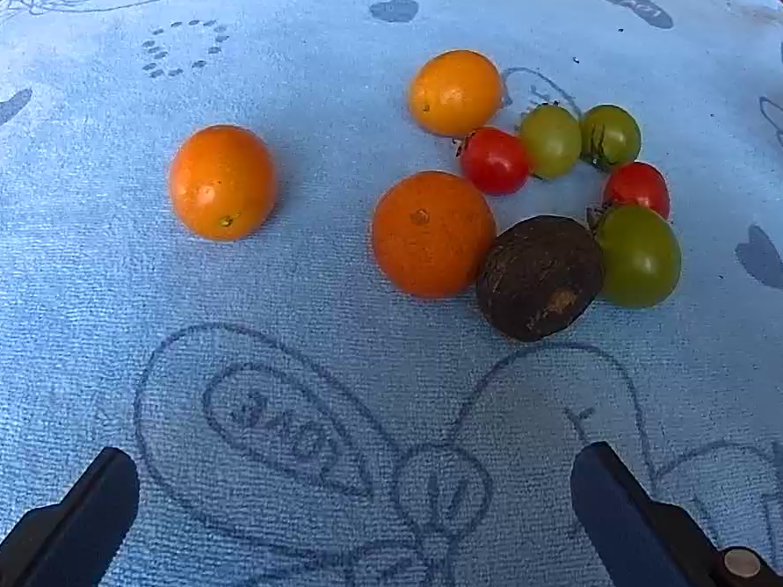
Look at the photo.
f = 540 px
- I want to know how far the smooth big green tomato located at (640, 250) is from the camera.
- 15.7 centimeters
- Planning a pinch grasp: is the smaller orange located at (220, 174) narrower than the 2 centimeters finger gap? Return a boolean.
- false
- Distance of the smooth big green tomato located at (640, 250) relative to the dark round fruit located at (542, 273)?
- 4.3 centimeters
